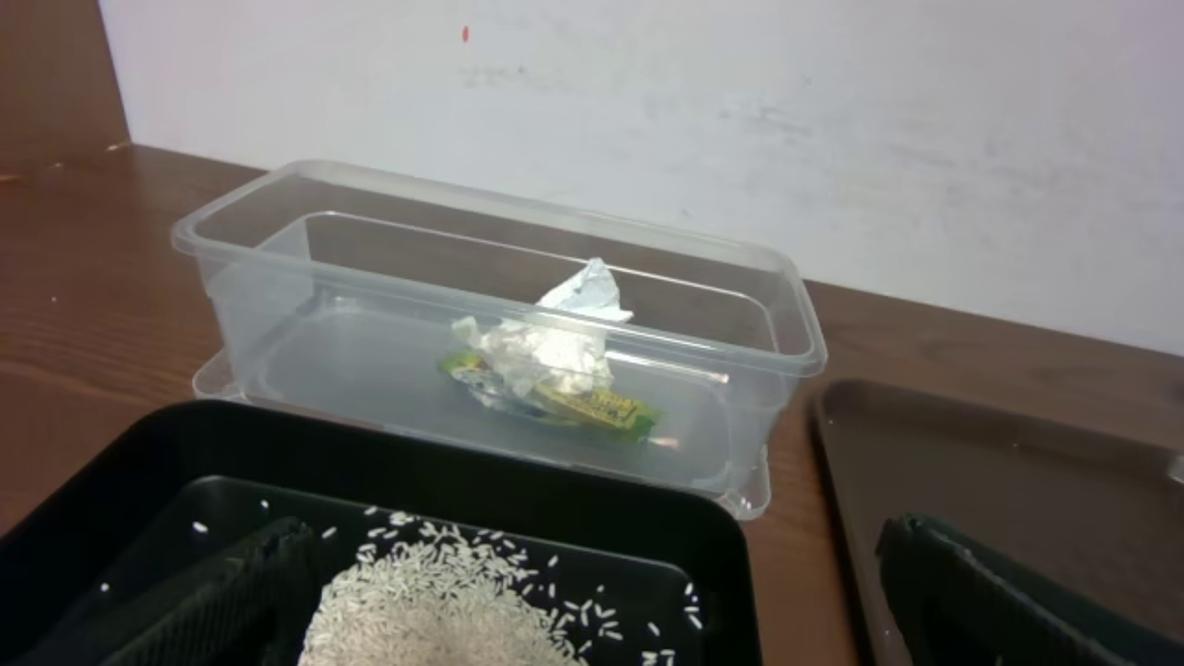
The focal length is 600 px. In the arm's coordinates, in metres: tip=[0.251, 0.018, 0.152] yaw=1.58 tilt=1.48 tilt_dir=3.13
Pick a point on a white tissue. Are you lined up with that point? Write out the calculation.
White tissue: pixel (531, 352)
Where the gripper would land if lowered vertically: below the image
Offset right in the image ≈ -0.014 m
Offset up in the image ≈ 0.174 m
Image right, in the arm's axes = (cos(yaw), sin(yaw)) = (cos(1.58), sin(1.58)) = (-0.009, 1.000)
Image up, in the arm's axes = (-sin(yaw), cos(yaw)) = (-1.000, -0.009)
Move = offset right × image right + offset up × image up = -0.014 × (-0.009, 1.000) + 0.174 × (-1.000, -0.009) = (-0.174, -0.016) m
New position = tip + move = (0.251, 0.018) + (-0.174, -0.016) = (0.077, 0.002) m
Length of the move = √((-0.174)² + (-0.016)²) = 0.175 m
Lined up (within 0.02 m)? 0.175 ≥ 0.02, so no
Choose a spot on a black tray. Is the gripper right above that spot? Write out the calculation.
Black tray: pixel (211, 456)
Where the gripper would land if lowered vertically: below the image
Offset right in the image ≈ -0.156 m
Offset up in the image ≈ 0.146 m
Image right, in the arm's axes = (cos(yaw), sin(yaw)) = (cos(1.58), sin(1.58)) = (-0.009, 1.000)
Image up, in the arm's axes = (-sin(yaw), cos(yaw)) = (-1.000, -0.009)
Move = offset right × image right + offset up × image up = -0.156 × (-0.009, 1.000) + 0.146 × (-1.000, -0.009) = (-0.145, -0.157) m
New position = tip + move = (0.251, 0.018) + (-0.145, -0.157) = (0.106, -0.139) m
Length of the move = √((-0.145)² + (-0.157)²) = 0.214 m
Lined up (within 0.02 m)? 0.214 ≥ 0.02, so no
